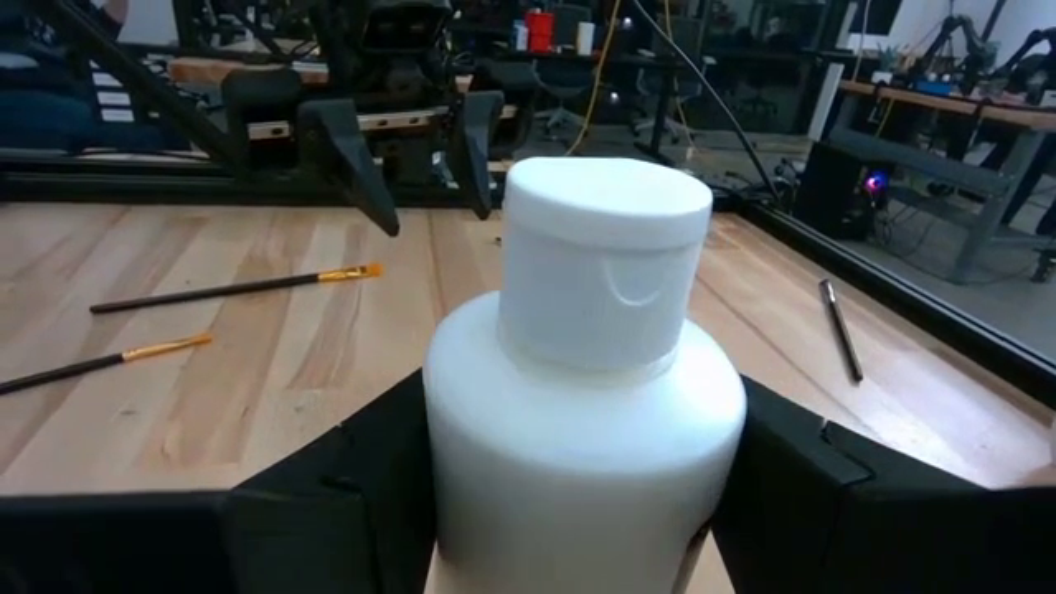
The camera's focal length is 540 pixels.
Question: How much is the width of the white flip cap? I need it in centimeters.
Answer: 2.6

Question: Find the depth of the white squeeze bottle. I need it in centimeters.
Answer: 7.3

